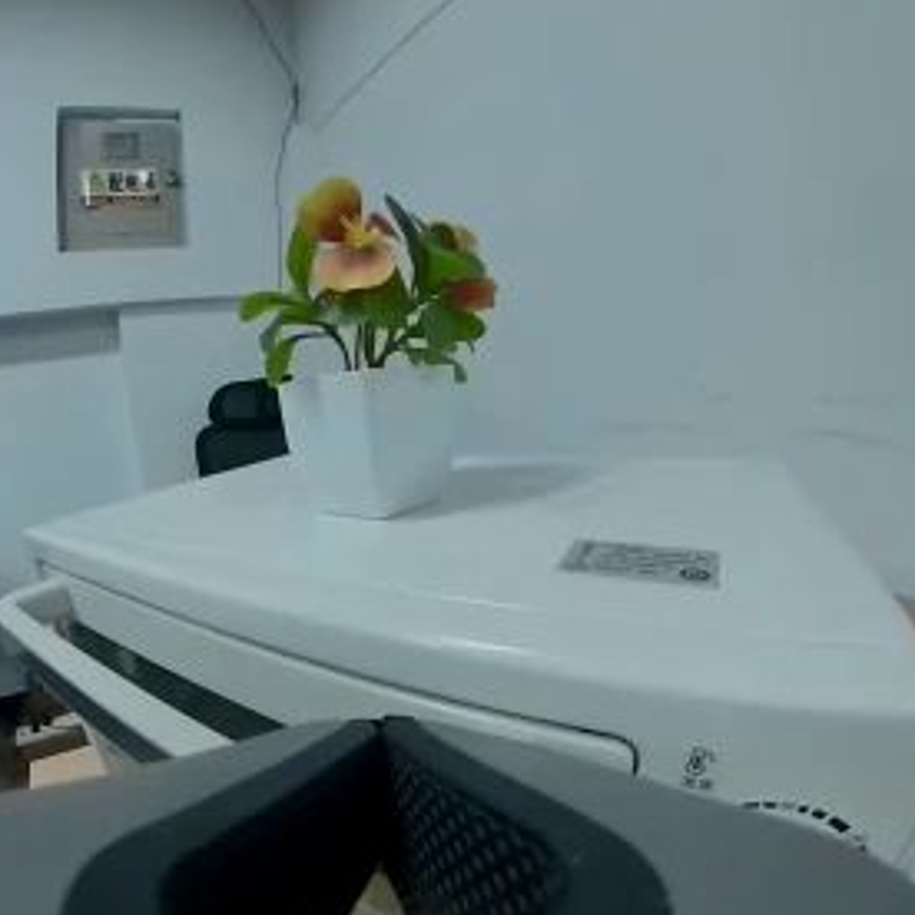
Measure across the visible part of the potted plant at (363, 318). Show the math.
Physical span ≈ 14.4 cm
Endpoints: (315, 501), (395, 203)
Span in the image = sqrt((395 - 315)^2 + (501 - 203)^2) = 309 px
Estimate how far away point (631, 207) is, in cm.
81.1
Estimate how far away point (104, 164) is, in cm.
144.8
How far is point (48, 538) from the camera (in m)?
0.26
